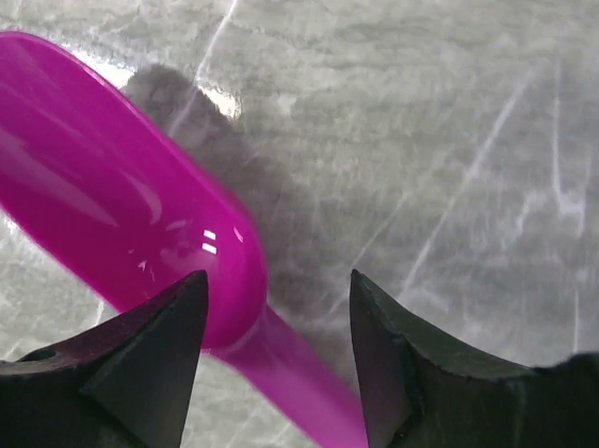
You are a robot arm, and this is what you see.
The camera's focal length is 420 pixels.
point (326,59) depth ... 156 mm.
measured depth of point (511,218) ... 166 mm.
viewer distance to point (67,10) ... 159 mm.
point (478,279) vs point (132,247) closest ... Point (132,247).
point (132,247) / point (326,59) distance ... 99 mm.
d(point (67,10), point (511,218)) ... 190 mm.
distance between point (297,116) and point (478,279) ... 99 mm.
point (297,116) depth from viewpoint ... 162 mm.
